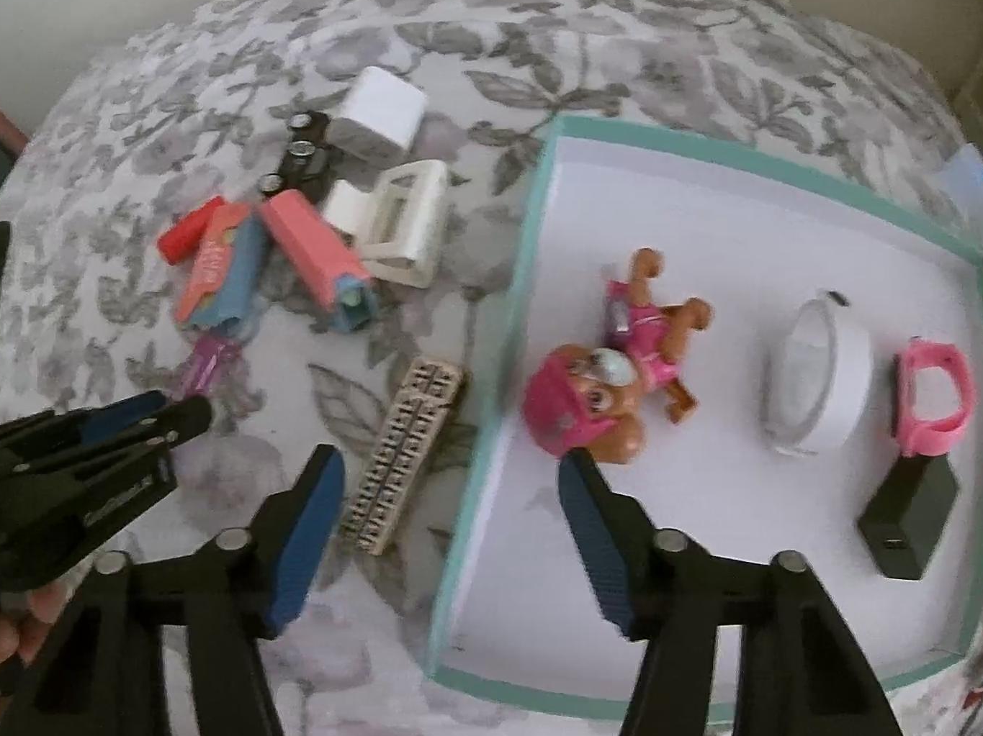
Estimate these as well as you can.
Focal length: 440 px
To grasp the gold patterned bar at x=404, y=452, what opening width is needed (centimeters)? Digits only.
2
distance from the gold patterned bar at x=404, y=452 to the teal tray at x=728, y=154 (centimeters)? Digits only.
19
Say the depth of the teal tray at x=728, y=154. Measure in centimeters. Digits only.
16
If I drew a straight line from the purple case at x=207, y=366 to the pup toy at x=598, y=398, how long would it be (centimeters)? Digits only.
19
